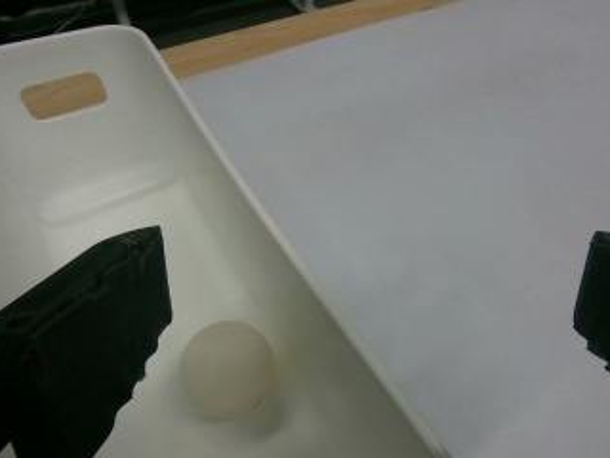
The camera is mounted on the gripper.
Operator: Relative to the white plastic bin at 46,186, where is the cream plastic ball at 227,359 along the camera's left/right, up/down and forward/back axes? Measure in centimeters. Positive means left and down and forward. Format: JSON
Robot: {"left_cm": -12.8, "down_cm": 8.5, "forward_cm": -6.5}
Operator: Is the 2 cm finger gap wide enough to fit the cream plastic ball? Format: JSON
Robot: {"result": false}
